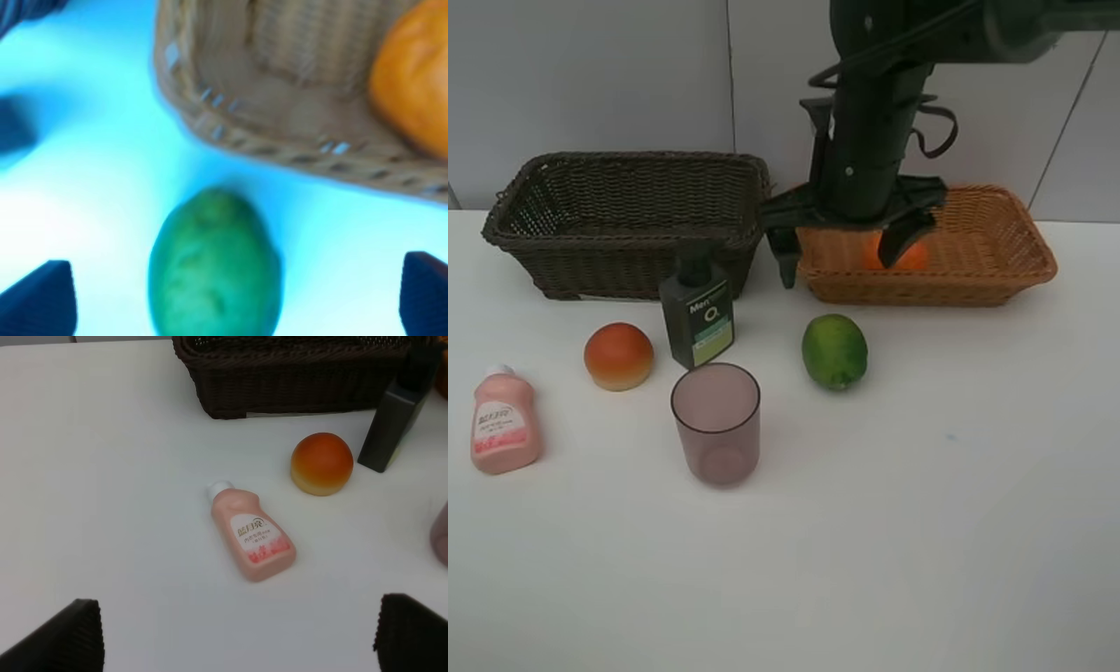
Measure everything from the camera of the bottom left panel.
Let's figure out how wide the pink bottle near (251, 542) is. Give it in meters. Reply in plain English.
Somewhere near 0.050m.

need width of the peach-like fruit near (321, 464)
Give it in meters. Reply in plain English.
I'd put it at 0.066m.

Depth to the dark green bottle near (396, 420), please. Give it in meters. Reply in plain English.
Its depth is about 0.431m.

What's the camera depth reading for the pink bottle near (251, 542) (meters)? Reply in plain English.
Its depth is about 0.405m.

